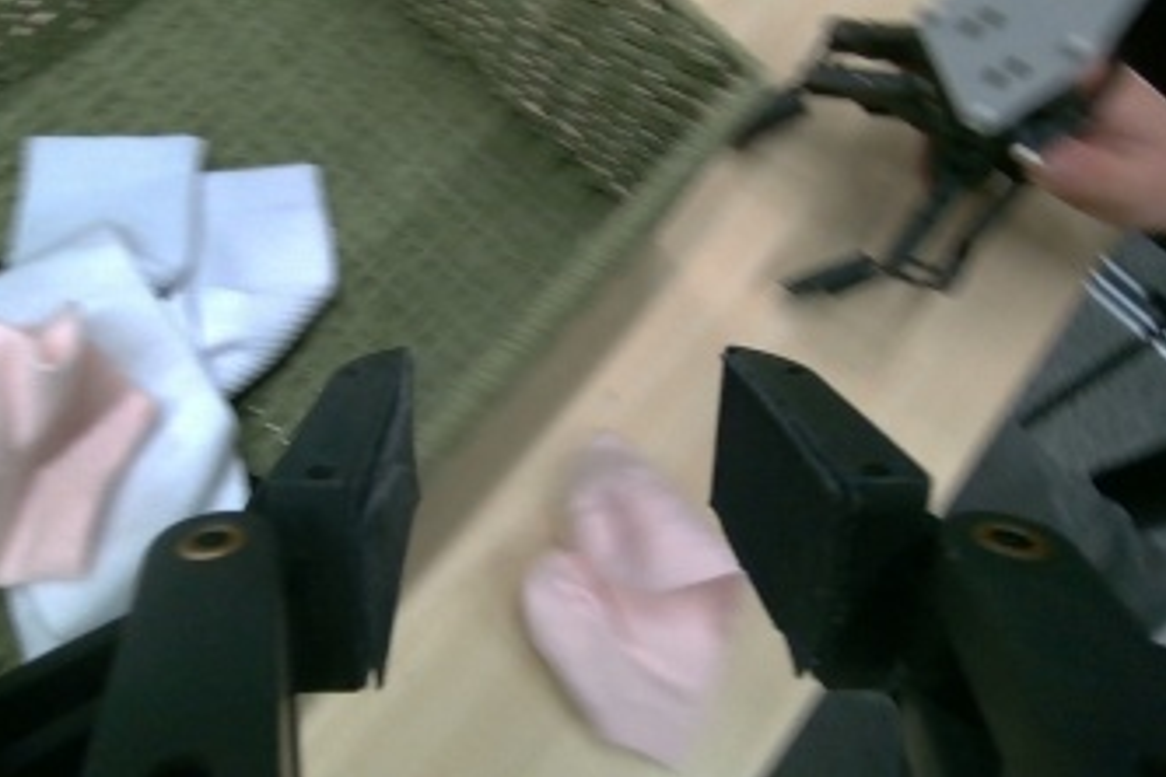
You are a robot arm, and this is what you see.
Input: Is the pink cloth at pixel (635, 593) too wide for fingers limited to a 0.2 meters opening? (Y/N)
Output: N
Input: As seen in the frame, should the pink cloth at pixel (635, 593) be carried up or down to reach the green woven basket at pixel (512, 113)?
Output: up
